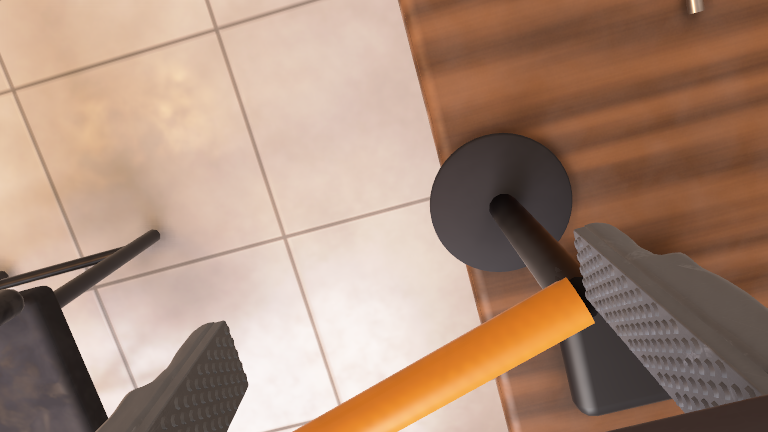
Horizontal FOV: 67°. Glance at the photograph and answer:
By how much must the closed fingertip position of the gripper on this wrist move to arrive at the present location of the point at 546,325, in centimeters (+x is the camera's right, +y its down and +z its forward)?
(7.0, 2.2, 9.2)

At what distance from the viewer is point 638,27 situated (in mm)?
464

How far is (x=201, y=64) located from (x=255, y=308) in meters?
0.54

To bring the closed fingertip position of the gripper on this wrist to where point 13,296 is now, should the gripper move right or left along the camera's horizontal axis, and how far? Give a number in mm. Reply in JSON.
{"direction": "left", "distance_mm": 490}

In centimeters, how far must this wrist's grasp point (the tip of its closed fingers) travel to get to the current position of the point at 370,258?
110.7

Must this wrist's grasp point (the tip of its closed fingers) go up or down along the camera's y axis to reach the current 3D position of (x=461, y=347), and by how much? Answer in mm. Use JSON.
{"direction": "down", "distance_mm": 35}

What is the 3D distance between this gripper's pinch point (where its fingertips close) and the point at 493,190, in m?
0.31

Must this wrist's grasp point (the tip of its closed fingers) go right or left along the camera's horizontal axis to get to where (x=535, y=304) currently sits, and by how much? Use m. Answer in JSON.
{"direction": "right", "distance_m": 0.066}

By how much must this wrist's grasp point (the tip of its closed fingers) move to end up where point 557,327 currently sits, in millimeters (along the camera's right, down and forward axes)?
(75, 23, 92)

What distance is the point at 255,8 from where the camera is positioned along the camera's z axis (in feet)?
3.84

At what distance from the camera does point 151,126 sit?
122.8 cm

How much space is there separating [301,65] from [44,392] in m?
0.74

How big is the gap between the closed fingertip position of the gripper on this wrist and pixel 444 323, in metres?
1.16

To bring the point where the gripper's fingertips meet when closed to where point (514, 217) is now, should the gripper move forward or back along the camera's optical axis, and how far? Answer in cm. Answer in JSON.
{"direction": "forward", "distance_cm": 22.5}

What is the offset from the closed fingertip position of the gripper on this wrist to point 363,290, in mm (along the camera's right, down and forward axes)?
(-52, 137, 1122)

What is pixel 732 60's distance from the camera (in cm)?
46.9

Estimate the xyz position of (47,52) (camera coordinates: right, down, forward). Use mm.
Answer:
(-688, -334, 1196)

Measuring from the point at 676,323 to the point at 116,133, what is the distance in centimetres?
129.6

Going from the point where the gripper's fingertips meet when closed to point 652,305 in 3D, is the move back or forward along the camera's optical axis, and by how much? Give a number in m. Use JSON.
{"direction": "back", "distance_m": 0.063}

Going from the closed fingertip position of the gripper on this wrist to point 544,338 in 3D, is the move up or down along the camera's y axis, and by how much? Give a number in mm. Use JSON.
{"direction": "down", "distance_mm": 29}
